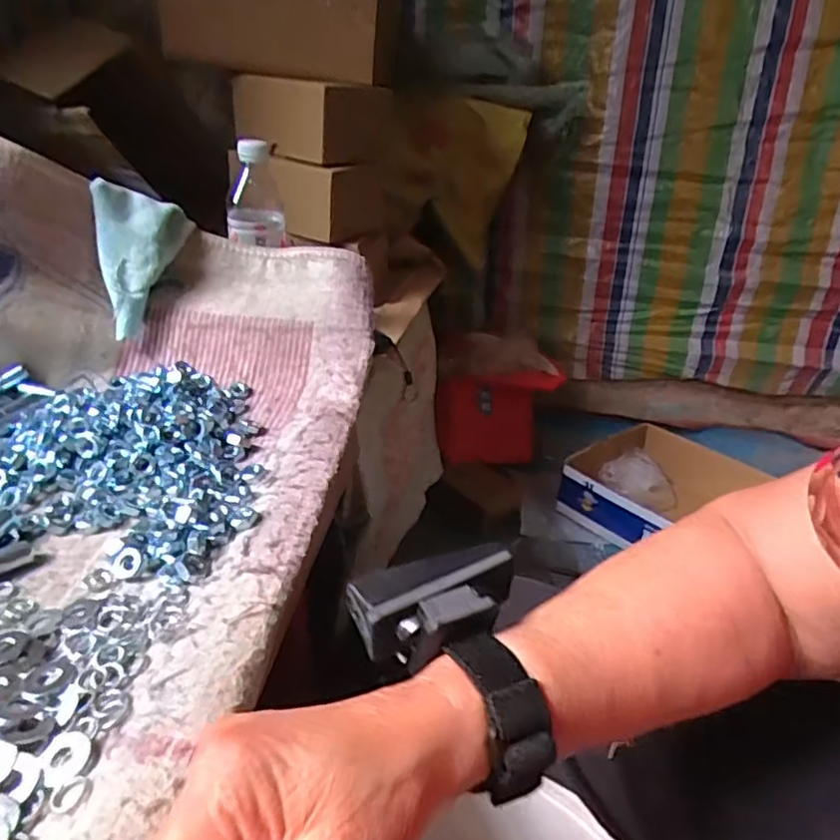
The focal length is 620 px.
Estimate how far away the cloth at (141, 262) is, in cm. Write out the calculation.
Edge pixels: (100, 177), (118, 341)
Physical span ~ 14.6 cm
Span in pixels = sqrt((118 - 100)**2 + (341 - 177)**2) = 165 px
Distance from the camera = focal length * physical span / span in pixels = 620 * 14.6 / 165 = 54.9 cm
